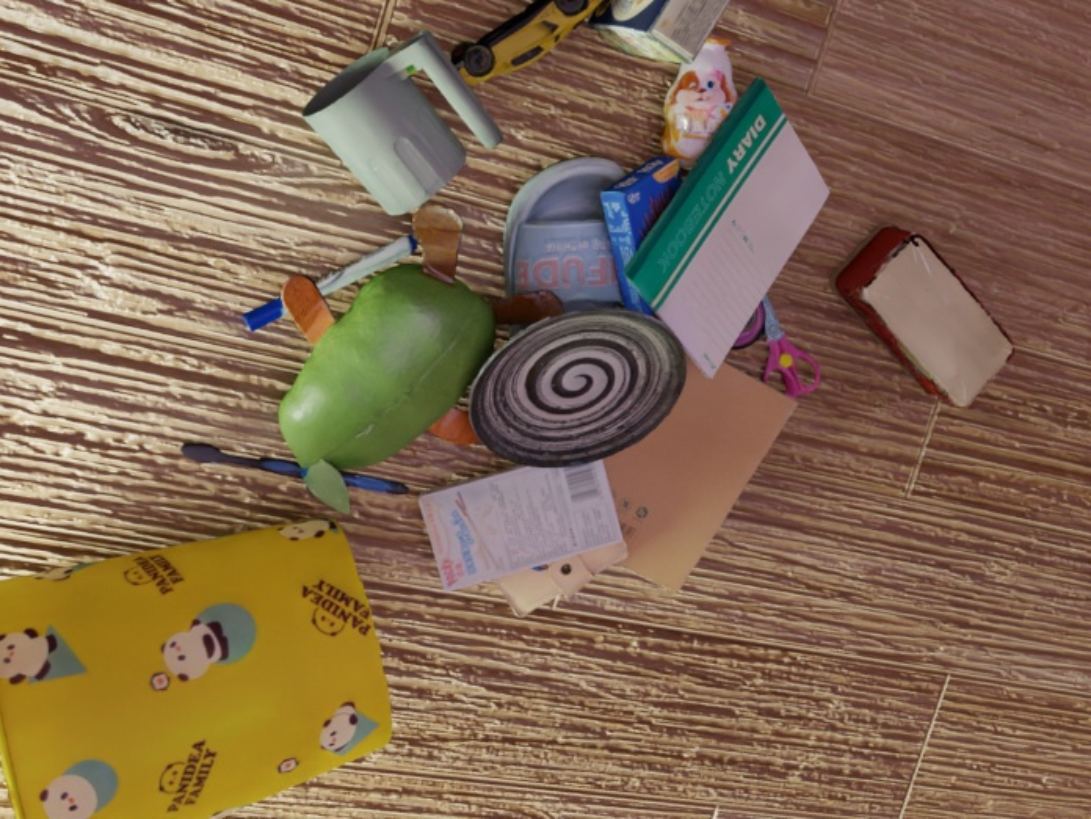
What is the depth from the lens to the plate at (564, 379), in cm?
114.3
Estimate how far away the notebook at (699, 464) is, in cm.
126.4
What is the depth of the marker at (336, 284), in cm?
114.2
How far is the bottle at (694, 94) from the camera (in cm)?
119.6
